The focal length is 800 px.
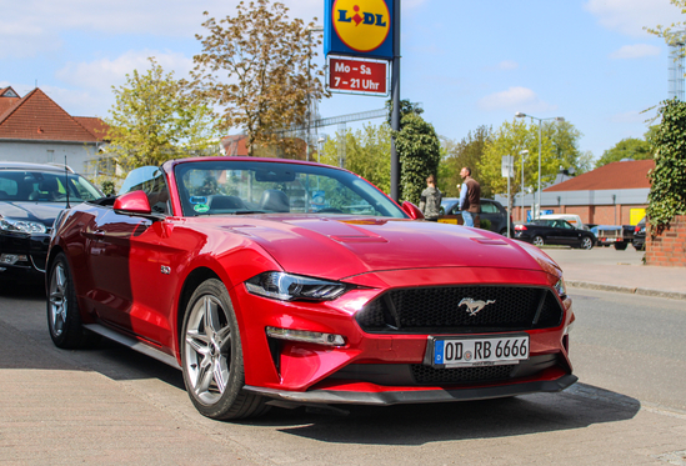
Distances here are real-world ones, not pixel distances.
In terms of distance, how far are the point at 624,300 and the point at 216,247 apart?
357 inches

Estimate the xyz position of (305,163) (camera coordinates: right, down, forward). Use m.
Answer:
(-0.27, -0.50, 5.68)

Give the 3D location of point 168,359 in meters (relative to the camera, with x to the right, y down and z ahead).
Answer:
(-1.03, 0.74, 4.69)

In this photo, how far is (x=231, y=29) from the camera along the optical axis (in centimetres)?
3126

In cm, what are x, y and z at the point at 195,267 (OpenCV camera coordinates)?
(-80, 19, 434)

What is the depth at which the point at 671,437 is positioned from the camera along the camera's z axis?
413cm

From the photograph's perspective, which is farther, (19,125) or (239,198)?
(19,125)

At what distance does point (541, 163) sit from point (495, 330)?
7420cm

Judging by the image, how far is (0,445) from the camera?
3546mm

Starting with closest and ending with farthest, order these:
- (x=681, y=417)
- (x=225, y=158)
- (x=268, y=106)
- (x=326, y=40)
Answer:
(x=681, y=417), (x=225, y=158), (x=326, y=40), (x=268, y=106)

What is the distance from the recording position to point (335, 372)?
364 centimetres

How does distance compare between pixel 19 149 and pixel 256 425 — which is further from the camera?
pixel 19 149

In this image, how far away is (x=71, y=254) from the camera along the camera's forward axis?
6.26m

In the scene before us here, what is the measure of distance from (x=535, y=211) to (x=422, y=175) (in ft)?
138

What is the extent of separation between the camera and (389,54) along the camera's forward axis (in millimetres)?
21309

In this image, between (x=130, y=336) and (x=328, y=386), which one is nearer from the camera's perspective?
(x=328, y=386)

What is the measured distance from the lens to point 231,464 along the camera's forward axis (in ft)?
11.3

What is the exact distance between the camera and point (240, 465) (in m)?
3.45

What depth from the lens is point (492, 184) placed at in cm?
7701

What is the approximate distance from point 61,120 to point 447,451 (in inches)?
3053

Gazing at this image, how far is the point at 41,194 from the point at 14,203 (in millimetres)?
496

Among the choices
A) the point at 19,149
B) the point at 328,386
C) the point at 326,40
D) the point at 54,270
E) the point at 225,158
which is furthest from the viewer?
the point at 19,149

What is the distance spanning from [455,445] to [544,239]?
35159mm
